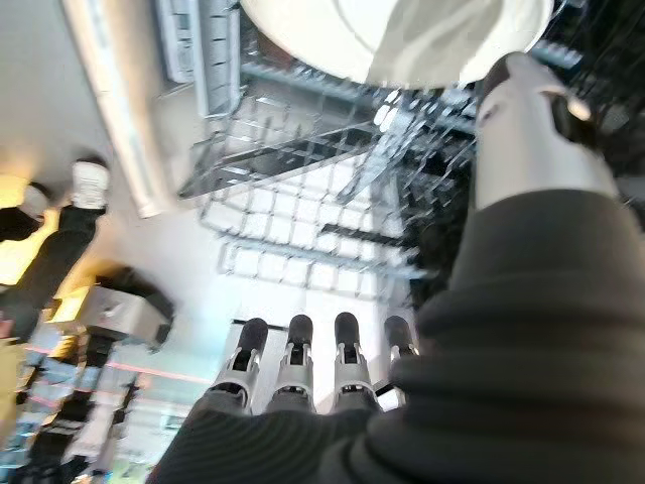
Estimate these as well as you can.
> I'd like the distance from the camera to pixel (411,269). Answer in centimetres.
Around 41.0cm.
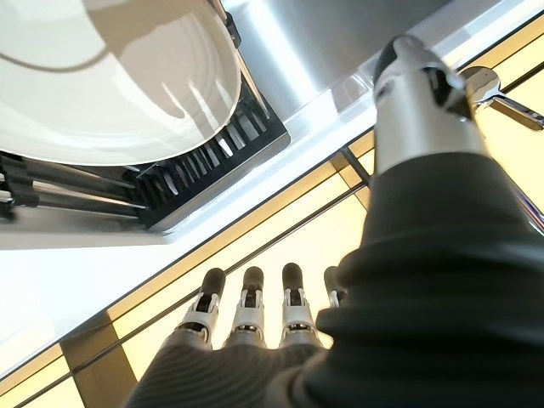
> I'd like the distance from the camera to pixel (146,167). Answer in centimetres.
Around 31.9cm.
